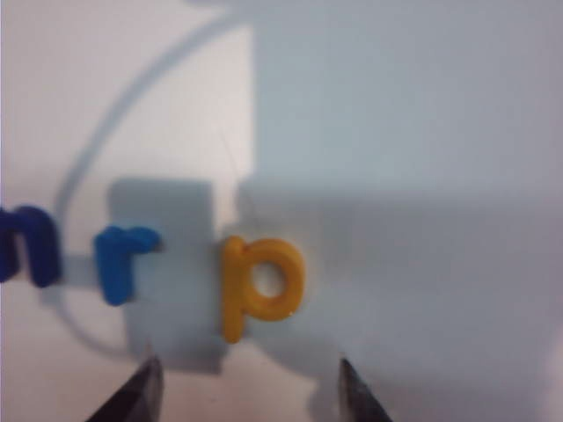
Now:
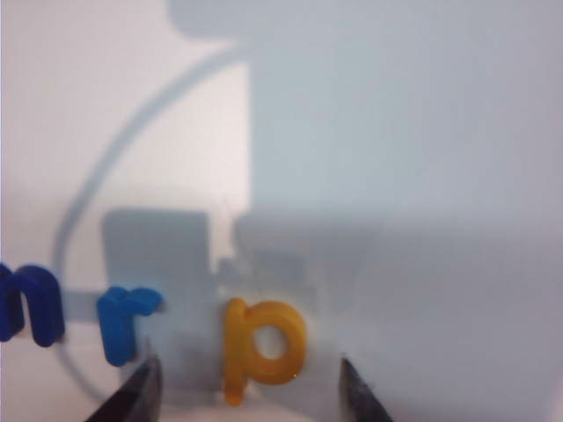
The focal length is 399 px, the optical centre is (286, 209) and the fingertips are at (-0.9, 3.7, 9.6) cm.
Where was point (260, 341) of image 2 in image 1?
[257, 278]
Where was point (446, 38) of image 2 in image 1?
out of view
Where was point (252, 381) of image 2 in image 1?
[249, 318]
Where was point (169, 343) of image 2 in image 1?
[167, 281]
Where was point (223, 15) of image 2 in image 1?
out of view
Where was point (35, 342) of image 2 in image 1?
[32, 284]
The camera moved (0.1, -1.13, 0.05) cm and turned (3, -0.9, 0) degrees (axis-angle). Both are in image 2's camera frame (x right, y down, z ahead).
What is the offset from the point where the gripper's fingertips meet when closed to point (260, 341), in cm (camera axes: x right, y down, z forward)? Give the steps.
Match in image 1: (257, 278)
Lens distortion: small
Without the rotation = (257, 278) rotated by (-3, 0.9, 0) degrees = (263, 300)
Disparity in y = 300 - 341 = -41 px
Pixels from centre = 300 - 209 = 91 px
Depth = (focal length · move down - pixels from centre · move ahead) / disparity = (399 · (-1.13) - 91 · 0.05) / (-41) = (-450.87 - 4.55) / (-41) = -455.42 / (-41) = 11.1 cm
Right of the camera = (x - centre x) · depth / focal length = (260 - 286) · 11.1 / 399 = -0.7 cm
Down from the camera = (y - centre y) · depth / focal length = (341 - 209) · 11.1 / 399 = 3.7 cm
Offset = (right, down, depth) - fingertips = (-0.7, 3.7, 11.1) - (-0.9, 3.7, 9.6) = (0.2, 0.0, 1.5) cm
Between the fingers? maybe
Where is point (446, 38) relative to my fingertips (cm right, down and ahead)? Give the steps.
Match in image 1: out of view, so can't triangulate
Depth ≈ 8.6 cm
Right of the camera = (x - centre x) · depth / focal length = (446 - 286) · 8.6 / 399 = 3.4 cm
Down from the camera = (y - centre y) · depth / focal length = (38 - 209) · 8.6 / 399 = -3.7 cm
Offset = (right, down, depth) - fingertips = (3.4, -3.7, 8.6) - (-0.9, 3.7, 9.6) = (4.3, -7.4, -1.0) cm
Between the fingers? no
